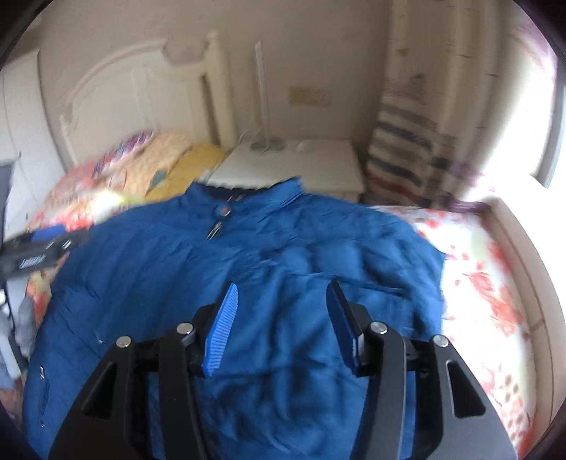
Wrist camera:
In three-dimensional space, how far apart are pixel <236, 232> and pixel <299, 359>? Just about 15.9 cm.
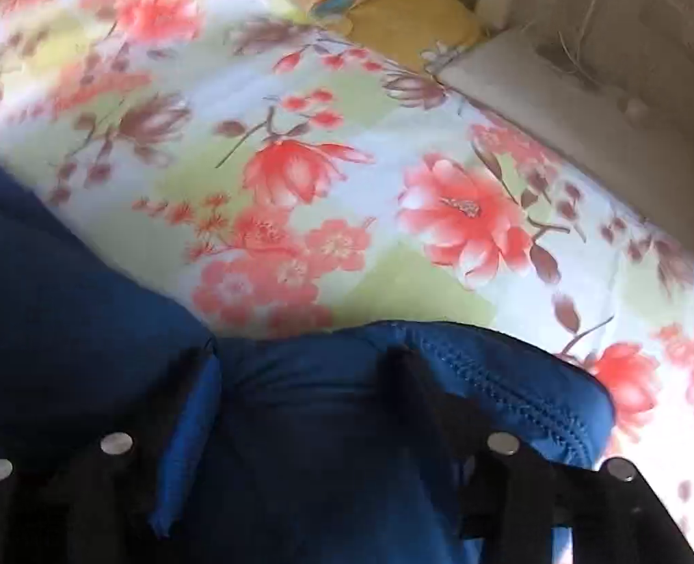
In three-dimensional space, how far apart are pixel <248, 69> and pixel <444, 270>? Just about 19.4 cm.
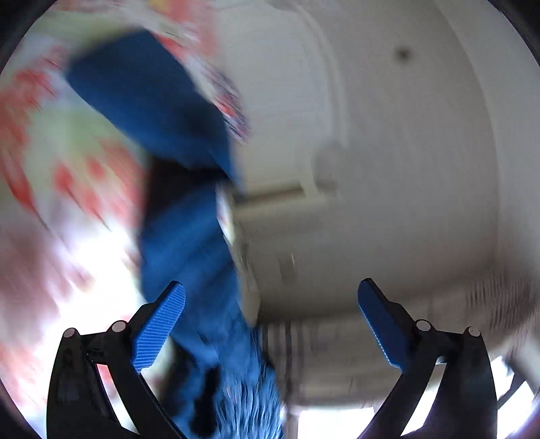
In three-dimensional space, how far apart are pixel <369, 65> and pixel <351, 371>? Just about 169.8 cm.
